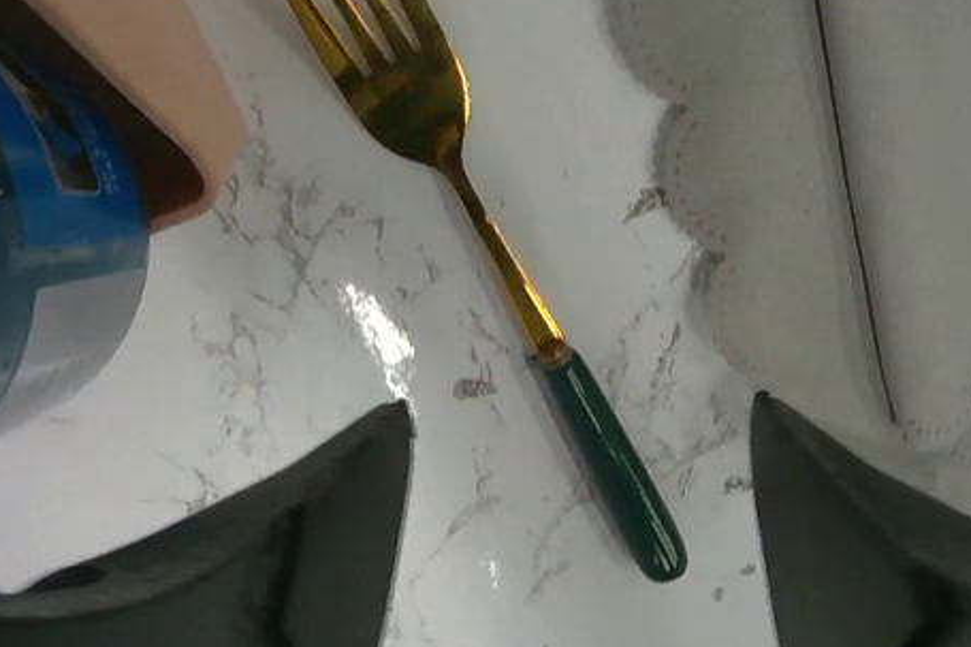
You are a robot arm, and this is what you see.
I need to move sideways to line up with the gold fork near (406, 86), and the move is 3 centimetres left.
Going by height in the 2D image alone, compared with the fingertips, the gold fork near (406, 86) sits higher.
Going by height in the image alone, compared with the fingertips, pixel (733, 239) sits higher.
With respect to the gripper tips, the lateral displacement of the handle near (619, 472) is 1 centimetre right.
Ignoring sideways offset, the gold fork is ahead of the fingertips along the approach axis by 6 centimetres.
